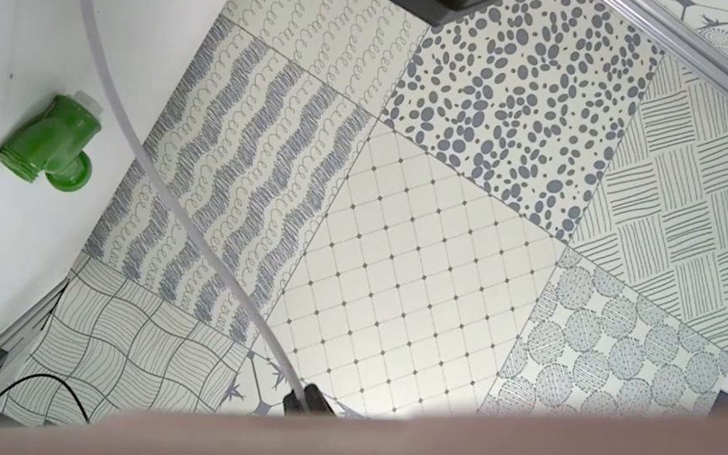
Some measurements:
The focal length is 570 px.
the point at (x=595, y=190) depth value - 88.6 cm
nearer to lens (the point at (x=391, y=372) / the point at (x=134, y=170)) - The point at (x=134, y=170)
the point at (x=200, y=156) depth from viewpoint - 74.6 cm
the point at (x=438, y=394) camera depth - 86.9 cm
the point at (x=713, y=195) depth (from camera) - 93.6 cm
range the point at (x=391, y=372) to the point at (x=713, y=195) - 56.4 cm
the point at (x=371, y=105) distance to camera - 79.0 cm
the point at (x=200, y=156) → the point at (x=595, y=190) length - 58.2 cm
